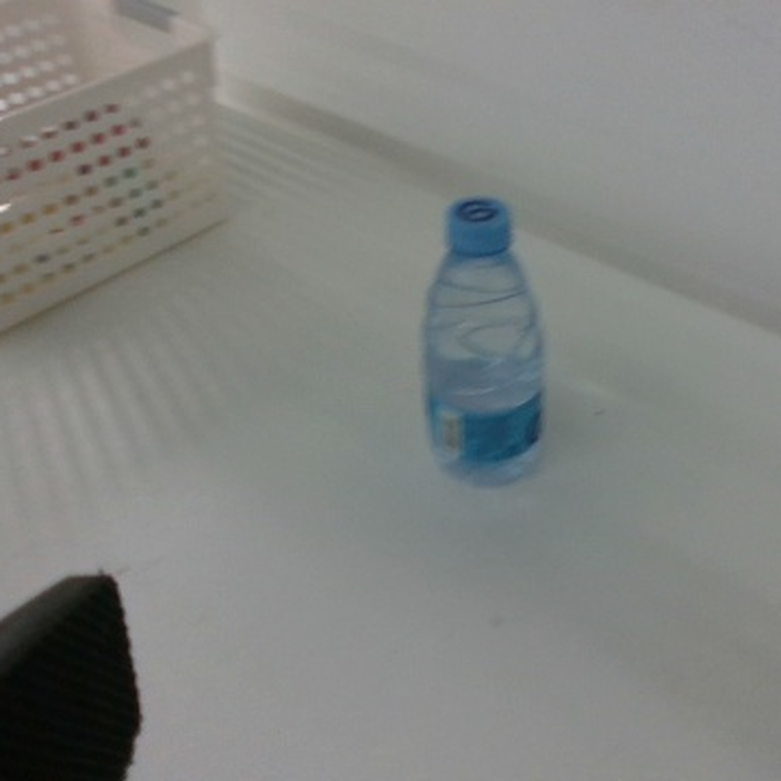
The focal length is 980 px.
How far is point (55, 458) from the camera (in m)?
0.576
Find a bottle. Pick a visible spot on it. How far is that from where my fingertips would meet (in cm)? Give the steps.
Where the fingertips would meet: pixel (524, 659), depth ≈ 11.9 cm
Bottle: pixel (484, 346), depth ≈ 50.6 cm
Ahead = object depth − fingertip depth = 50.6 − 11.9 = 38.7 cm
Right of the fingertips ≈ 0.4 cm
Down from the fingertips ≈ -5.7 cm
Straight-line distance = √(ahead² + right² + down²) = √(38.7² + 0.4² + (-5.7)²) = 39.1 cm
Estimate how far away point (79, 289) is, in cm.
70.3
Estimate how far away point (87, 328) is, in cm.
66.6
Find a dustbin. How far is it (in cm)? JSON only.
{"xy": [70, 185], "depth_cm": 65.7}
